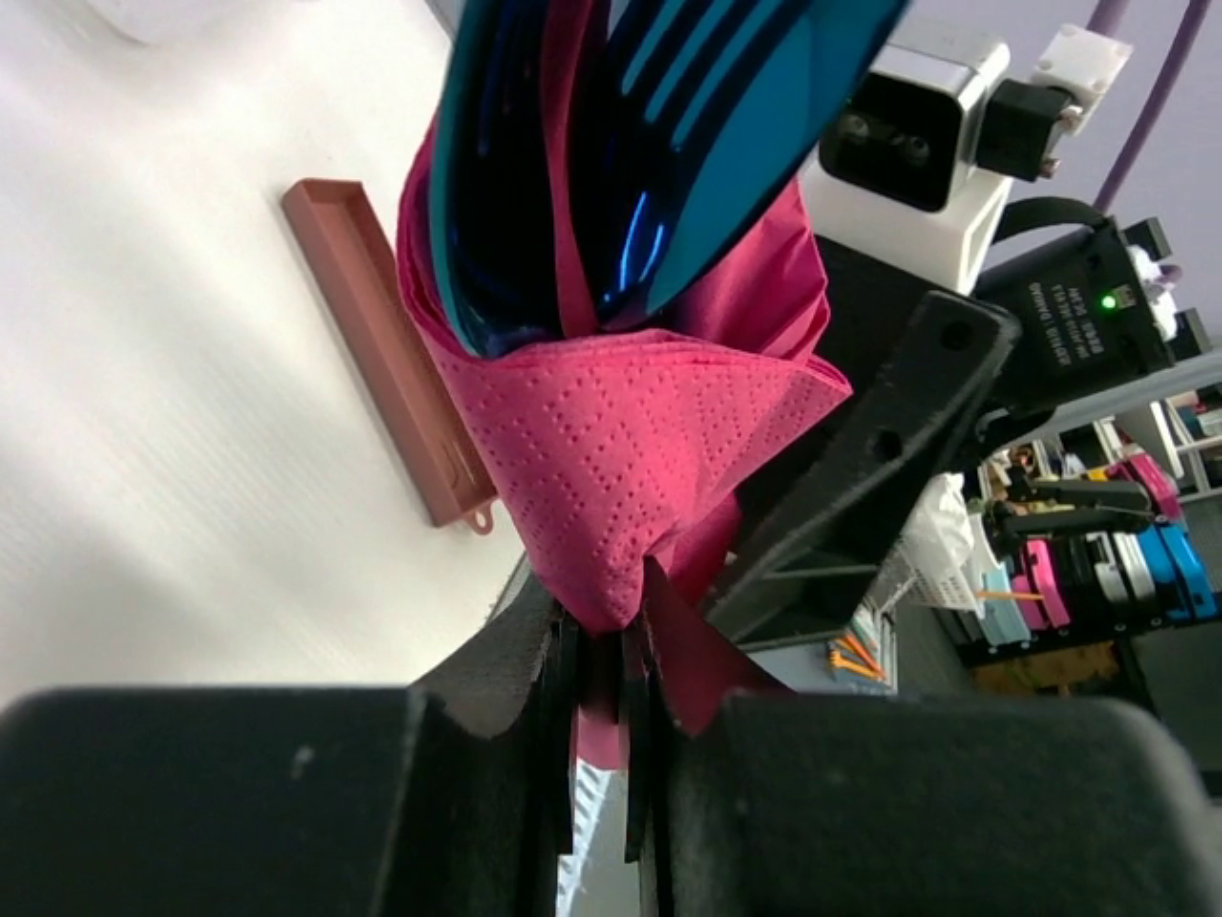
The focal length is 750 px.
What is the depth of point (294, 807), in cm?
3.0
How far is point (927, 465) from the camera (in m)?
0.202
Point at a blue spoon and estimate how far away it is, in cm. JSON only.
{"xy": [715, 94], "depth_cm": 8.0}
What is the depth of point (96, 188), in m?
0.322
